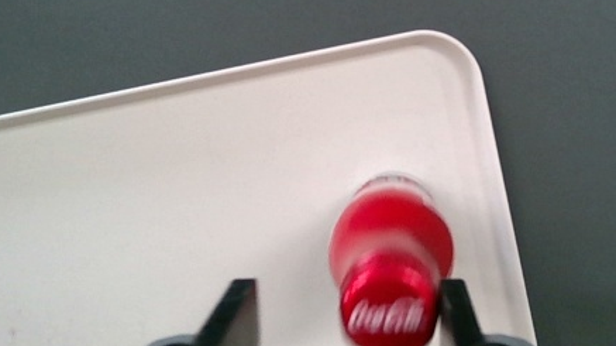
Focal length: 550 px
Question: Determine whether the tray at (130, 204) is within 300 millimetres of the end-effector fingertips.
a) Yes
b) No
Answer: a

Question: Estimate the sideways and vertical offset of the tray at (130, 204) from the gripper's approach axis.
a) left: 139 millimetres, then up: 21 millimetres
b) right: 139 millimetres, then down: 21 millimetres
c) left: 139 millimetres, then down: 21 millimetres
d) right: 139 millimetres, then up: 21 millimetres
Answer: c

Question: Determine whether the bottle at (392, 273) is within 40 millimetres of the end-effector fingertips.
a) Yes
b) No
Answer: a

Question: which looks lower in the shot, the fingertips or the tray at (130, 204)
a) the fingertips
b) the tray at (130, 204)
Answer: a

